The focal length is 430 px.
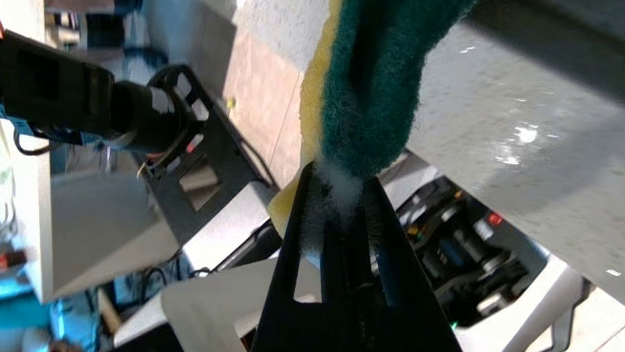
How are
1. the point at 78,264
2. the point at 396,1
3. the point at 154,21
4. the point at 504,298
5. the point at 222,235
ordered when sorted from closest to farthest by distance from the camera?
the point at 396,1, the point at 222,235, the point at 504,298, the point at 78,264, the point at 154,21

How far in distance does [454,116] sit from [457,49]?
0.05 metres

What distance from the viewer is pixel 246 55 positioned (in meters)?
1.80

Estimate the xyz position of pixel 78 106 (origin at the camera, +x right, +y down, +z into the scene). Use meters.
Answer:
(-0.237, -0.070, 0.432)

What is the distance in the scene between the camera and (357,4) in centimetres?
9.5

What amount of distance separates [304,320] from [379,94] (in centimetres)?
5.1

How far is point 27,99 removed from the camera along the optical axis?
38.9 cm

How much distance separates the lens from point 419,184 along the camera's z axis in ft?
3.63

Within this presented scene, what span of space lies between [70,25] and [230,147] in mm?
2152

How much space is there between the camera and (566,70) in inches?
10.68

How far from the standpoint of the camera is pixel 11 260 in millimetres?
1564

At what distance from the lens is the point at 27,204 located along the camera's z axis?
1.41 meters

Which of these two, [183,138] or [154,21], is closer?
[183,138]

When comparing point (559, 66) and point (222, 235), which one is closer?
point (559, 66)

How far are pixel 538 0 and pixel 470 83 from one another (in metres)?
0.06

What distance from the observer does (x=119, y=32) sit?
7.839 feet

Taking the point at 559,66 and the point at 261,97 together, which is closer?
the point at 559,66

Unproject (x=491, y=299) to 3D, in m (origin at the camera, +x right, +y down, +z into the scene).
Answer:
(0.423, 0.294, 1.027)

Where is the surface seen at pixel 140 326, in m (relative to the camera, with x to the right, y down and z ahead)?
(-0.115, 0.100, 0.279)

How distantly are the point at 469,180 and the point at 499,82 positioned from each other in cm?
7.2

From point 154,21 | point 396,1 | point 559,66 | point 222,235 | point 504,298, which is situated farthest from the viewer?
point 154,21

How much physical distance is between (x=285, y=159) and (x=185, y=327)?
4.848 feet

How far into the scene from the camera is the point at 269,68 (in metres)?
1.72
